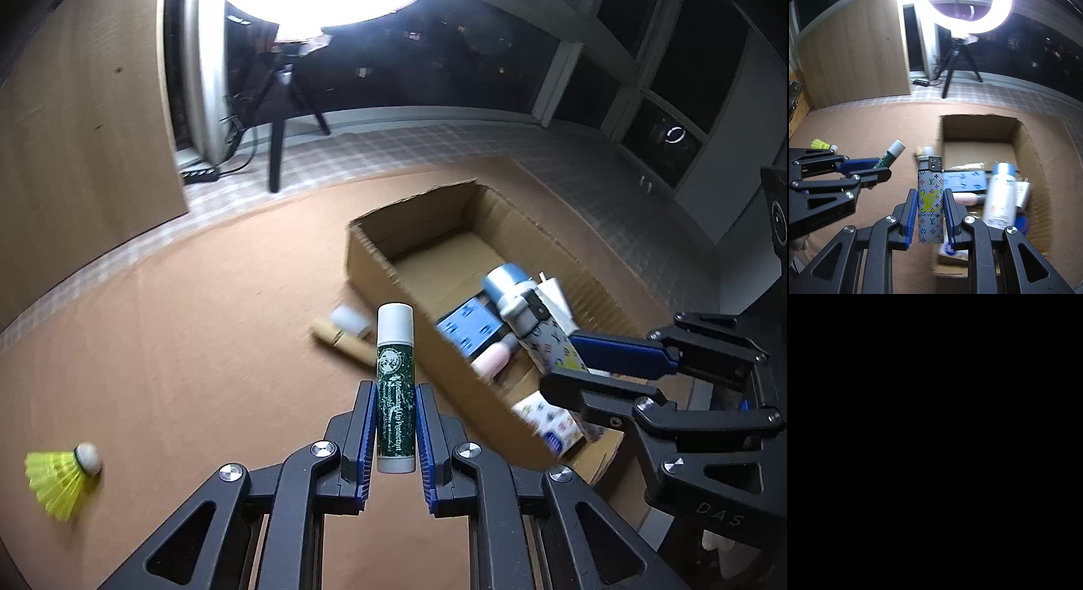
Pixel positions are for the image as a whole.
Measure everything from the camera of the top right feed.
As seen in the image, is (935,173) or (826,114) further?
(826,114)

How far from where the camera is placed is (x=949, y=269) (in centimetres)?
12.6

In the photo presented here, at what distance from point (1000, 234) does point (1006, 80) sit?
565mm

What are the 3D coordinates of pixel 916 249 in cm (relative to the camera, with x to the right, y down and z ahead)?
(-3.0, 15.9, 17.3)

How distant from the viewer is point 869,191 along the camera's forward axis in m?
0.238

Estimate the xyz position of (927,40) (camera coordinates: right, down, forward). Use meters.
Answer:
(-0.022, -0.351, 0.362)

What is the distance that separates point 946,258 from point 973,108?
34.9 centimetres

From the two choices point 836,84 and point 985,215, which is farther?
point 836,84

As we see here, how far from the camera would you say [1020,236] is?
0.182 ft

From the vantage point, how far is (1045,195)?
0.154 m

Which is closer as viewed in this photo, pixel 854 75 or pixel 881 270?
pixel 881 270

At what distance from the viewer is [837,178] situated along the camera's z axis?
261 mm

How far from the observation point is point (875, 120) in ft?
1.191

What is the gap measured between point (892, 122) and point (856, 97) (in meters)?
0.253

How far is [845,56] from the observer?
13.28 inches

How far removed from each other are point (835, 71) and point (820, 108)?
0.788 feet

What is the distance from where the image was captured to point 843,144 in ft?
1.058

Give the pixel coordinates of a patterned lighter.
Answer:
(930, 199)
